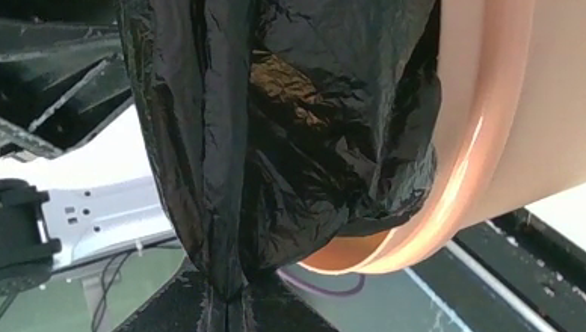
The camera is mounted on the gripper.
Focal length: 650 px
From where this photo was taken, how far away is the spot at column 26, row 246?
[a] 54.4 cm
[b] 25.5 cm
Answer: a
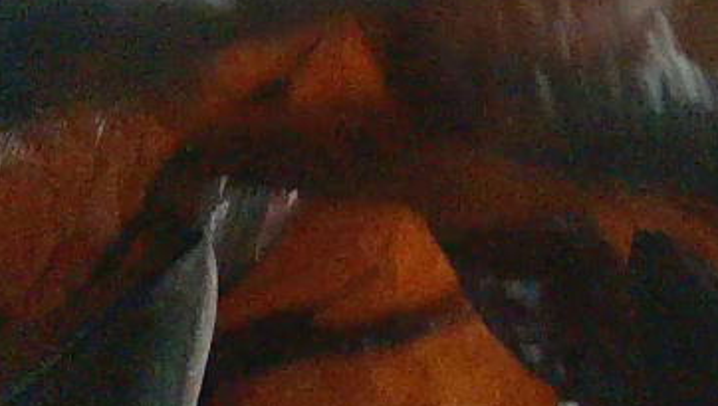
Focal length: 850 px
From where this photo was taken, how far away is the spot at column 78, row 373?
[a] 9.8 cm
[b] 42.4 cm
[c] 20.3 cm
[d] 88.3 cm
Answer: a
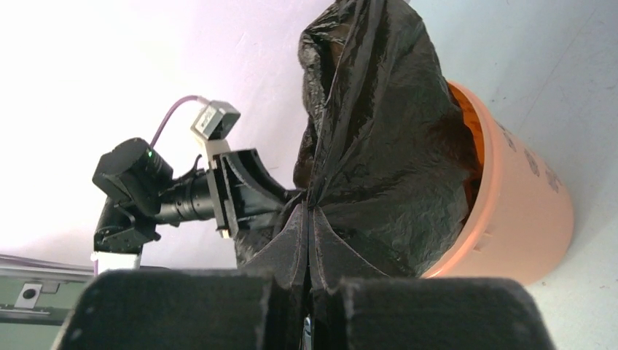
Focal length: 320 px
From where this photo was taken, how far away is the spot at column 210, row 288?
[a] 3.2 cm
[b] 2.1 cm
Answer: a
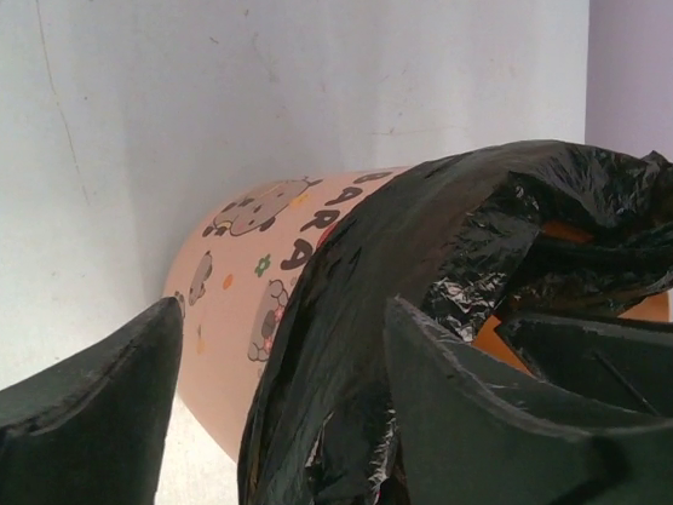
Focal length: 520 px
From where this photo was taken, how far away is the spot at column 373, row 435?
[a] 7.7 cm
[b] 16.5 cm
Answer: b
